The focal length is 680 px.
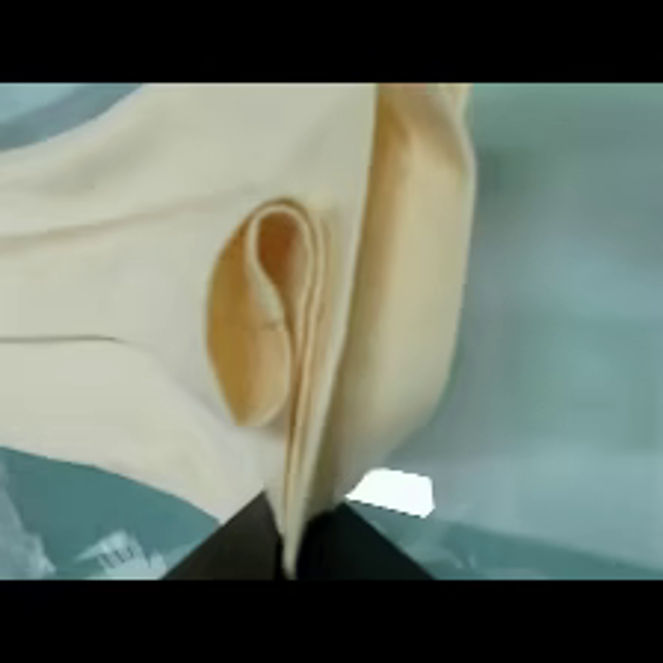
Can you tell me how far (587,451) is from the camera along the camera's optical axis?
0.653ft

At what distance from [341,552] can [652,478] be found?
0.332 ft

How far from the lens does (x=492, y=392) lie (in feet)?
0.680

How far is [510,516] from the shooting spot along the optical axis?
222mm

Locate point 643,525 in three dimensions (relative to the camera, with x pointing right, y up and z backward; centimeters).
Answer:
(10.3, -4.6, -19.8)

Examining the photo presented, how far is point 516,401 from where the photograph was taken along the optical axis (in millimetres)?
205

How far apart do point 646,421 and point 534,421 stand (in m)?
0.031

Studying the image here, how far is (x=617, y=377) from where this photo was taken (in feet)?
0.603

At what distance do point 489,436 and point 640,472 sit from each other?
0.043 meters

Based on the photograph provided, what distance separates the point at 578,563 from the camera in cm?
21.7

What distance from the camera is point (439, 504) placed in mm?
234

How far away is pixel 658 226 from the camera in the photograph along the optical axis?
161mm

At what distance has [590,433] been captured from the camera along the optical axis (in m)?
0.196

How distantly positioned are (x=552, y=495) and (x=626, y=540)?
2.3cm

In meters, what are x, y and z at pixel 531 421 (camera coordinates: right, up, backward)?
(0.074, -0.016, -0.206)

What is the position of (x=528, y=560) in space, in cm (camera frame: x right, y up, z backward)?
(8.1, -6.5, -22.8)

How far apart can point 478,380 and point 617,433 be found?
41 millimetres

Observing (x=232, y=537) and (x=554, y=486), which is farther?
(x=554, y=486)

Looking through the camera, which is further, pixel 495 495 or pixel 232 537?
pixel 495 495

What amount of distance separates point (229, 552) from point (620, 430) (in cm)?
11.7
